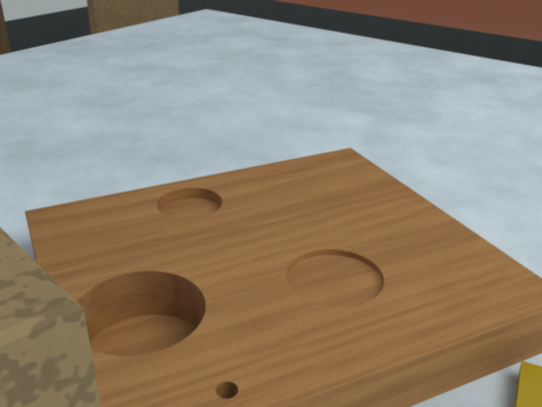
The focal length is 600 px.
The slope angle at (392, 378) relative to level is 90 deg.
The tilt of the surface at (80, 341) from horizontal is 90 deg.
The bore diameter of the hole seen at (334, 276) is 4.4 cm.
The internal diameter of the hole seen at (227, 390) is 0.8 cm.
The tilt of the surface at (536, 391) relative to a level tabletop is 0 deg.
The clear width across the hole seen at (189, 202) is 3.6 cm.
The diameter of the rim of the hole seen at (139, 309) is 5.5 cm.
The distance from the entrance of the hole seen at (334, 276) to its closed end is 0.3 cm.
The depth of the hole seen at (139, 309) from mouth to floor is 2.5 cm.
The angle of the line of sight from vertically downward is 61 deg.
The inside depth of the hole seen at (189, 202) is 0.7 cm.
